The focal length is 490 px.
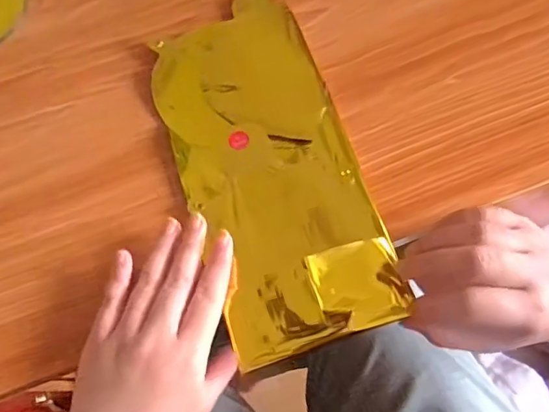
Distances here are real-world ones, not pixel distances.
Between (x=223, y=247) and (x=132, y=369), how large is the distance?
0.301 ft

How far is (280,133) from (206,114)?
0.194ft

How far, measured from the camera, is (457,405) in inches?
18.80

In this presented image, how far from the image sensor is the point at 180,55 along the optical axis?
1.284ft

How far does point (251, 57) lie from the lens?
390 mm

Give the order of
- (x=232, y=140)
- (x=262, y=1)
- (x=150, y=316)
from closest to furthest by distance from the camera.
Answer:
(x=150, y=316)
(x=232, y=140)
(x=262, y=1)

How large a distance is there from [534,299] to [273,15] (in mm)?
278

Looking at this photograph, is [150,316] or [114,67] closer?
[150,316]

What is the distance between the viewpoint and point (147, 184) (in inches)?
14.28

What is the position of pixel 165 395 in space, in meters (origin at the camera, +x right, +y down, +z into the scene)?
(-0.066, 0.114, 0.283)

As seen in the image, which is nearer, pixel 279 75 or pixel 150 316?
pixel 150 316

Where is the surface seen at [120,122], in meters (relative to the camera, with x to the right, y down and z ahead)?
(-0.119, -0.062, 0.375)

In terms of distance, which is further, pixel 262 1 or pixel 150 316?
pixel 262 1

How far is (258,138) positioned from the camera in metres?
0.366

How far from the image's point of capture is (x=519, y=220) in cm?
31.2

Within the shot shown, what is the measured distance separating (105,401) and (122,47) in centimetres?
26.8

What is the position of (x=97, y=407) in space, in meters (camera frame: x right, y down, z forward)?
(-0.103, 0.117, 0.271)

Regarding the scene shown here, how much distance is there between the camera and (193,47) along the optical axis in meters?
0.394

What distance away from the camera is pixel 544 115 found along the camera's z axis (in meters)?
0.363

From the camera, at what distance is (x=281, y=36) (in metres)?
0.393

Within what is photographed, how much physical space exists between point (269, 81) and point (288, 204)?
10.0 centimetres

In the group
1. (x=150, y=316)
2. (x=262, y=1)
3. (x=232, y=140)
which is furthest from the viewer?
(x=262, y=1)

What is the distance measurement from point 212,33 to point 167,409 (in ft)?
0.926
